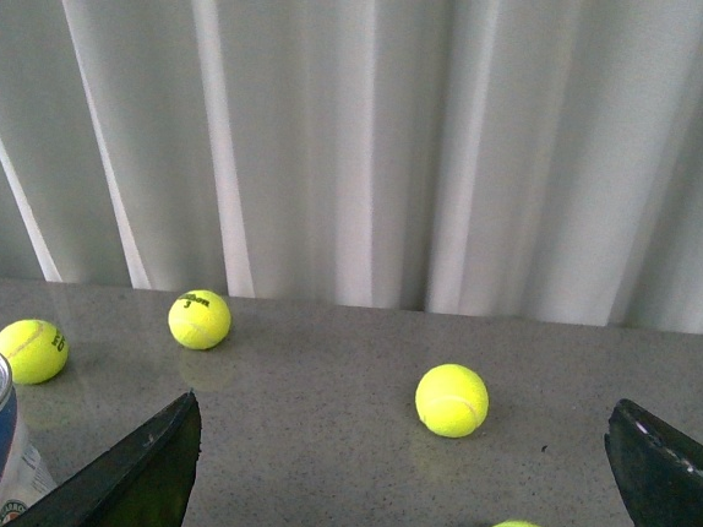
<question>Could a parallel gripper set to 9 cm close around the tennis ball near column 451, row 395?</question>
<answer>Yes.</answer>
